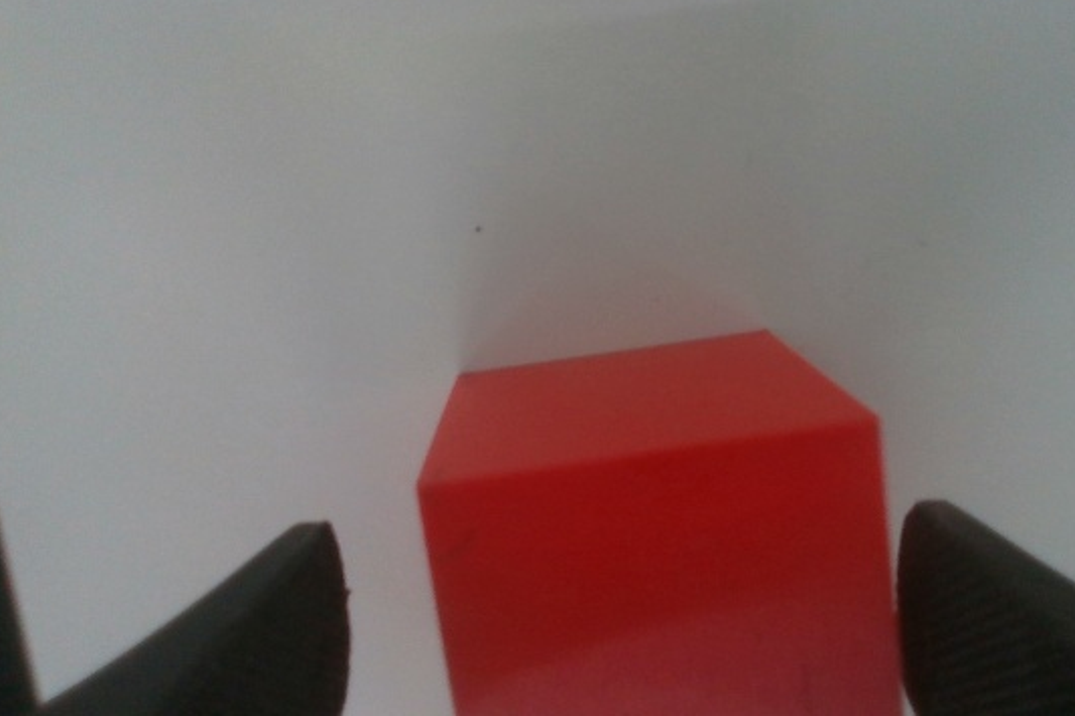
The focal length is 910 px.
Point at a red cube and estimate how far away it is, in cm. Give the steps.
Position in the image: (654, 511)
Edge pixels: (430, 557), (884, 518)
Size in pixels = √((884 - 430)² + (557 - 518)²) = 456 px
Actual size ≈ 5.6 cm
Distance = focal length · actual size / size in pixels = 910 · 5.6 / 456 = 11.2 cm
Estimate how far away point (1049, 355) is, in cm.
15.6
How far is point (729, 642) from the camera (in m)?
0.105
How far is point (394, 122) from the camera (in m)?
0.146
